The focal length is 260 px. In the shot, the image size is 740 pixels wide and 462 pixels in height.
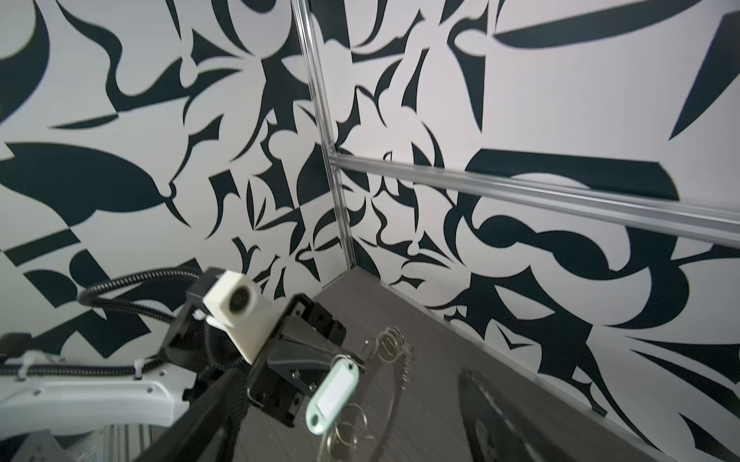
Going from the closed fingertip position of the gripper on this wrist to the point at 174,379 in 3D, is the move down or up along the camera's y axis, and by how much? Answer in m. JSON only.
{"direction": "down", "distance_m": 0.109}

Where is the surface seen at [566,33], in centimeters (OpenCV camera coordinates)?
(28.4, -25.0, 34.4)

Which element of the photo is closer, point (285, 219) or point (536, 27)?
point (536, 27)

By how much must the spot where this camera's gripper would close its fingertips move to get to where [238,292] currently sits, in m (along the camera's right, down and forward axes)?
(-0.092, -0.005, 0.116)

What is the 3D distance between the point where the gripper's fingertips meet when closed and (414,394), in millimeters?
601

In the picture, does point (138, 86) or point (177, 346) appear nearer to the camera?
point (177, 346)

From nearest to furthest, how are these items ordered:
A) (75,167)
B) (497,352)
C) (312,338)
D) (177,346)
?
(312,338)
(177,346)
(75,167)
(497,352)

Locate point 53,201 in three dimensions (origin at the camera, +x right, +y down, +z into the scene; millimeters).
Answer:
(-580, -60, 499)

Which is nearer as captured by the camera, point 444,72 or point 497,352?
point 444,72

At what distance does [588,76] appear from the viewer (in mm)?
346

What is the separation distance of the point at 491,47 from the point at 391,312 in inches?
25.67

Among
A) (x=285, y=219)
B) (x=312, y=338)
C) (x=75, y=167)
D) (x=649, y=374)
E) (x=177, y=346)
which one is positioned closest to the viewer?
(x=312, y=338)

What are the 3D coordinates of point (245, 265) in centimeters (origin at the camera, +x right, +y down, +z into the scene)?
(-33.3, 9.2, 80.0)

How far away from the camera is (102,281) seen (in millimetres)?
585

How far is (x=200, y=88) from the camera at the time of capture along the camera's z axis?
0.600 meters

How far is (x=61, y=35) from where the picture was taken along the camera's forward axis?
1.481ft

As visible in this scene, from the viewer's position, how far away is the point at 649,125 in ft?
1.064

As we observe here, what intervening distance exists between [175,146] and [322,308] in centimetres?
56.0

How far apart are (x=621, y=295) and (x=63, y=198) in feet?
3.370

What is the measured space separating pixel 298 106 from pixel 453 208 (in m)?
0.519

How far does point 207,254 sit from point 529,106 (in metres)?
0.787

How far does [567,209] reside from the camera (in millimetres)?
405

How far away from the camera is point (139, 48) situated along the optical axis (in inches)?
20.42

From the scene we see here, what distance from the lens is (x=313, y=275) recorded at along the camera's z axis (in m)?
0.982

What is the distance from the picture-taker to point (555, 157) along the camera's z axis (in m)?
0.412

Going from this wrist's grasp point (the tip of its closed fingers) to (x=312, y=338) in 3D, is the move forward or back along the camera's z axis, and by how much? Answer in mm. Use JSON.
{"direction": "forward", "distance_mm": 129}

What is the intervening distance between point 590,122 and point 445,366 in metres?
0.542
